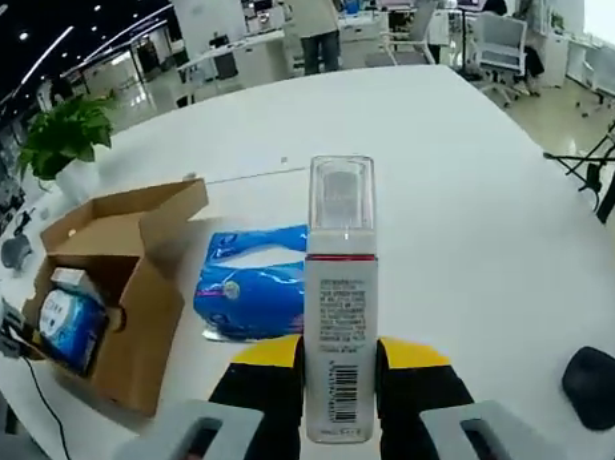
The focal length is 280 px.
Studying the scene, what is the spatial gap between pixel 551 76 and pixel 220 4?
224.44 inches

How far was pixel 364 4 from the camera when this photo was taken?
12.279 feet

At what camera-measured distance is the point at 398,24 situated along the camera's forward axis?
8.740 ft

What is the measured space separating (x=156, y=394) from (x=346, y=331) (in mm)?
264

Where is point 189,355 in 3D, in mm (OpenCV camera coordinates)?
(-132, 139, 269)

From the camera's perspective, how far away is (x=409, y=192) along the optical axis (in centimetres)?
36.9

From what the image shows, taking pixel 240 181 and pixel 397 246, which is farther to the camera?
pixel 240 181

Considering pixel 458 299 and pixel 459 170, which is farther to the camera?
pixel 459 170

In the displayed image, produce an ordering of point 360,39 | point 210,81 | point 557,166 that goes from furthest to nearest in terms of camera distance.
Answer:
point 210,81 → point 360,39 → point 557,166

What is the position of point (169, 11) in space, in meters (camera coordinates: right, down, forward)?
(-2.966, -4.357, 3.895)

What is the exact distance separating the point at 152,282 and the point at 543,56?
3545 millimetres

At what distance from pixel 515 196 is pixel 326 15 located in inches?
90.29

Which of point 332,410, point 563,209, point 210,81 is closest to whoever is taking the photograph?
point 332,410

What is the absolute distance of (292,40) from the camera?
96.61 inches

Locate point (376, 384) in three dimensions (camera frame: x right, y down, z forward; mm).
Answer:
(26, 62, 97)

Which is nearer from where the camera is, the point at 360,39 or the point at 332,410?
the point at 332,410

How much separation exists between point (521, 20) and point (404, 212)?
2.665 meters

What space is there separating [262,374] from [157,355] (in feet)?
0.806

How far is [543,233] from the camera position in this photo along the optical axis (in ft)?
0.858

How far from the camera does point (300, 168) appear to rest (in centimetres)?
46.8

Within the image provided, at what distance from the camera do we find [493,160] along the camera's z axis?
37.8cm

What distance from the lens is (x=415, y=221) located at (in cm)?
33.1

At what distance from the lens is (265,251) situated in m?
0.269
